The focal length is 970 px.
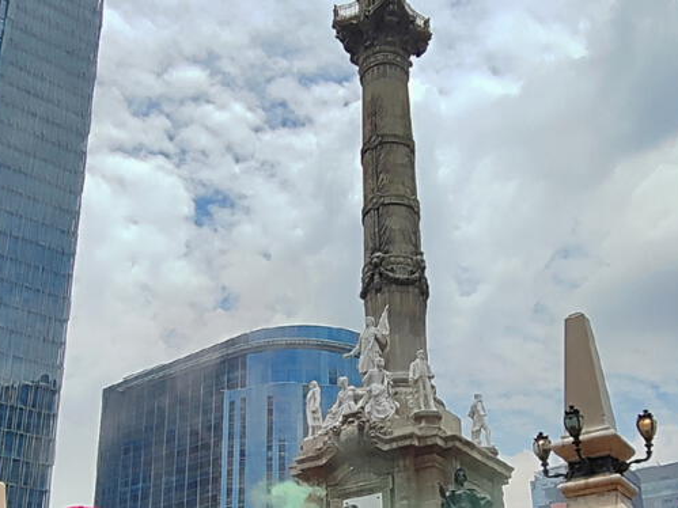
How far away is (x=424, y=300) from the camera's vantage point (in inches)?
1097

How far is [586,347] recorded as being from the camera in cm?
958

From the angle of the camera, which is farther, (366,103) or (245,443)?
(245,443)

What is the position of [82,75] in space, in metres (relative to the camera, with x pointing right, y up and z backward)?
(-20.83, 14.50, -78.91)

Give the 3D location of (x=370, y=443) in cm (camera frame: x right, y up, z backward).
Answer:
(77, -469, -2398)

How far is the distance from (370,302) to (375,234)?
209 cm

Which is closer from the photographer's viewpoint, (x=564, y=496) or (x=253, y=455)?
(x=564, y=496)

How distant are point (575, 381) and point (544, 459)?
5.25 feet

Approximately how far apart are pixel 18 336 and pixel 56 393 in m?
4.91

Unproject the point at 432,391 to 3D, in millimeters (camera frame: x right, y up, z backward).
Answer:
(2426, -3566, -25054)

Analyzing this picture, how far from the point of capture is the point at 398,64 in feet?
102

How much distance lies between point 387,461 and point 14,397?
1921 inches

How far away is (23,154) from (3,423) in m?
20.2

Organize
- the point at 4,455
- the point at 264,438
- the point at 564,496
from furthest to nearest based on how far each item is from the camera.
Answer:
the point at 264,438 > the point at 4,455 > the point at 564,496

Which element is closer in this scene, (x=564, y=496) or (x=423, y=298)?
(x=564, y=496)

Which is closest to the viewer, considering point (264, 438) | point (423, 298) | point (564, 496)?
point (564, 496)

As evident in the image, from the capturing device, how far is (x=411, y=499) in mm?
23186

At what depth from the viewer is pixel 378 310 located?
89.5 ft

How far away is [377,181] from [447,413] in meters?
7.72

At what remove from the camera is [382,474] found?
78.7 ft

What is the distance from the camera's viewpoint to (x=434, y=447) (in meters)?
23.6

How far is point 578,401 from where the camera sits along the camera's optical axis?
30.7 feet

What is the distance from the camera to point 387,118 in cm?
3000
